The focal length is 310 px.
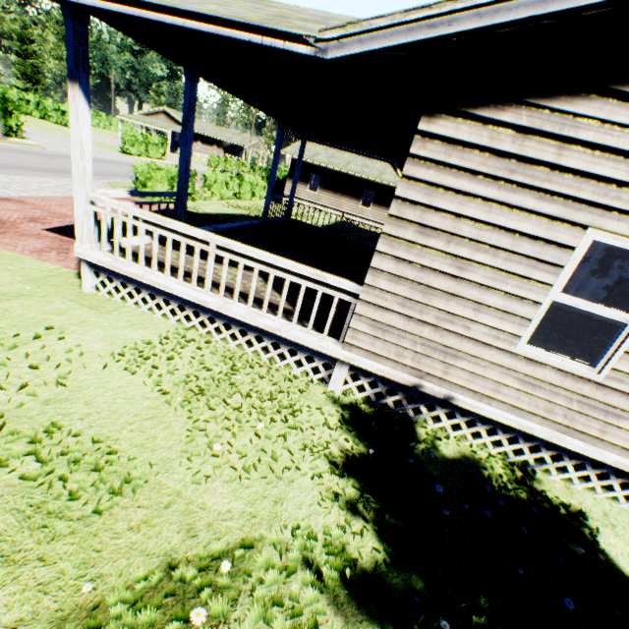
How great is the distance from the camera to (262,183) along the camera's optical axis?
1125 inches

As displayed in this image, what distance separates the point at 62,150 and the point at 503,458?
34555 millimetres

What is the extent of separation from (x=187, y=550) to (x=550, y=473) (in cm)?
503

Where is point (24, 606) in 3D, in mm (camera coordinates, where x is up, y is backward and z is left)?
(-1881, -2023, 1869)

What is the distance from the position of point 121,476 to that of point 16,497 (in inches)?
29.7

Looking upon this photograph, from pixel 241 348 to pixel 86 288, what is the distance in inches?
124

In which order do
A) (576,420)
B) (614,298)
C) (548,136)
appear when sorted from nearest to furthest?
(548,136), (576,420), (614,298)

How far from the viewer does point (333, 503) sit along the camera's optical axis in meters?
3.34

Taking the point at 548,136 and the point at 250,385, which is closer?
the point at 548,136

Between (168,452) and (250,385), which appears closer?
(168,452)

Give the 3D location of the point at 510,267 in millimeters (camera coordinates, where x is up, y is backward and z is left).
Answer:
(556, -3748, -2337)

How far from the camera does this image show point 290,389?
15.9 ft

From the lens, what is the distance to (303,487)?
3.42 metres

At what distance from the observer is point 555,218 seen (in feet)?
11.4

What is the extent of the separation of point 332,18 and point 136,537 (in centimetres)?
878

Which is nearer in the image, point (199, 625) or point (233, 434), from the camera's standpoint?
point (199, 625)

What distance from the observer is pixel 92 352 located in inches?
175

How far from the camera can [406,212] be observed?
3871 millimetres

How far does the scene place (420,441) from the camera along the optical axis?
176 inches

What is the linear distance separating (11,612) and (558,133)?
232 inches

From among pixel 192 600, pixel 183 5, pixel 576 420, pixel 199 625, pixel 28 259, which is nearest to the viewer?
pixel 199 625

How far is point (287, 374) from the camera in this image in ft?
16.9

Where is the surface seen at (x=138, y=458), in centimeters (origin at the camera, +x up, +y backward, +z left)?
(-148, -323, 181)
